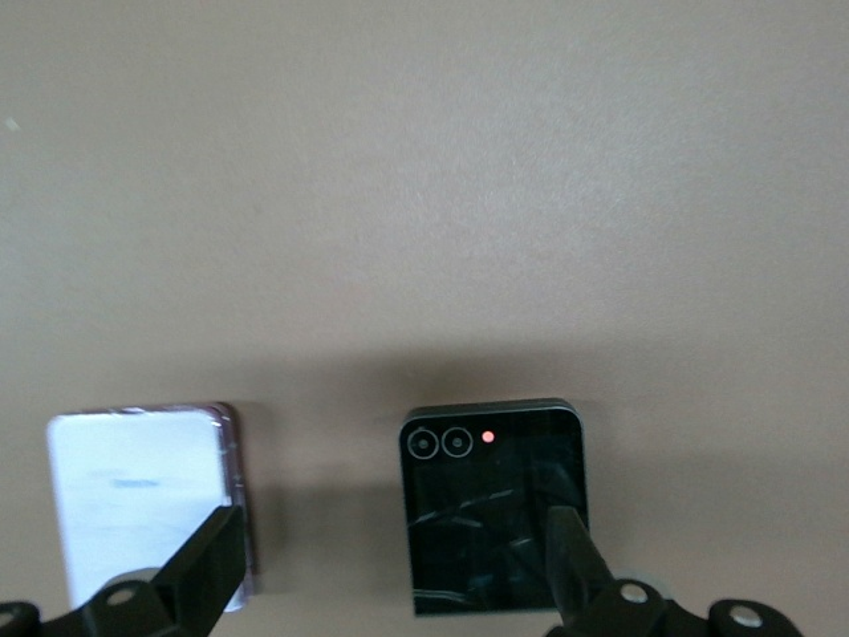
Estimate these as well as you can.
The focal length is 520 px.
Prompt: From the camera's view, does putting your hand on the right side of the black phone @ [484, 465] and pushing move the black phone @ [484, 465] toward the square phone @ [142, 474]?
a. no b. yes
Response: b

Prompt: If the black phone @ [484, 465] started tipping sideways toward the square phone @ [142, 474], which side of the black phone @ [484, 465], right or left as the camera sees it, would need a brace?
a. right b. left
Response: b

